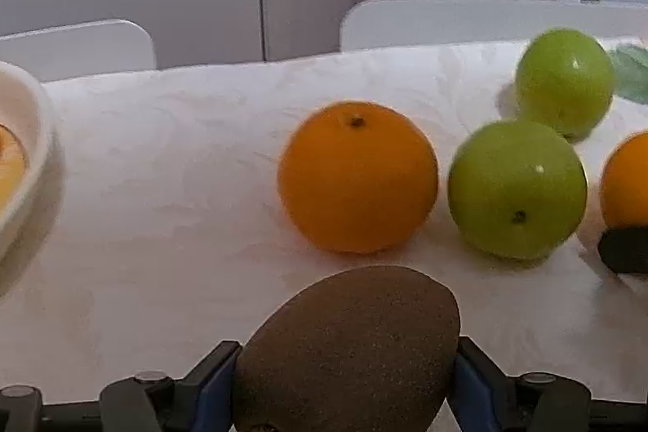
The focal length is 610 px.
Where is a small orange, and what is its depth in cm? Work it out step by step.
Pixel: (357, 170)
Edges: (277, 174), (437, 181)
Apparent size = sqrt((437 - 277)^2 + (181 - 174)^2) = 160 px
Physical size ≈ 5.9 cm
Distance from the camera = focal length * physical size / apparent size = 610 * 5.9 / 160 = 22.5 cm
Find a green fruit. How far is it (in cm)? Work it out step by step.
Pixel: (516, 189)
Edges: (506, 257), (528, 121)
Apparent size = sqrt((528 - 506)^2 + (257 - 121)^2) = 138 px
Physical size ≈ 5.2 cm
Distance from the camera = focal length * physical size / apparent size = 610 * 5.2 / 138 = 23.0 cm
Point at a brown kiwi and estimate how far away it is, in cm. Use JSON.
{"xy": [343, 376], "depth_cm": 12.4}
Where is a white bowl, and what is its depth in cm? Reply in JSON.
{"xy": [17, 100], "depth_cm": 26.7}
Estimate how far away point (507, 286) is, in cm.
22.6
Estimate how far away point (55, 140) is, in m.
0.281
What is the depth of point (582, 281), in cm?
22.9
